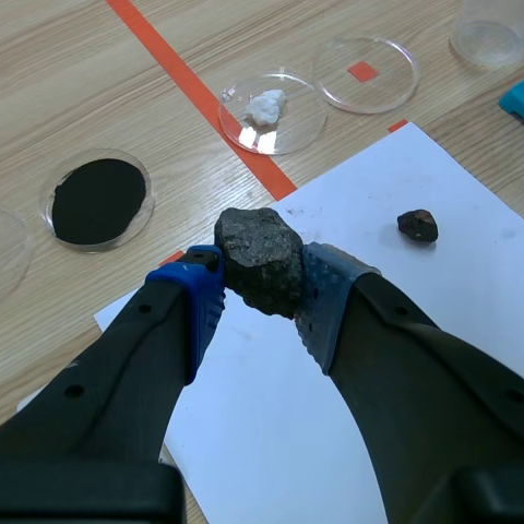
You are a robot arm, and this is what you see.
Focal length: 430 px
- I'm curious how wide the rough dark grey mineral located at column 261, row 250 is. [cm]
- 2.5 cm.
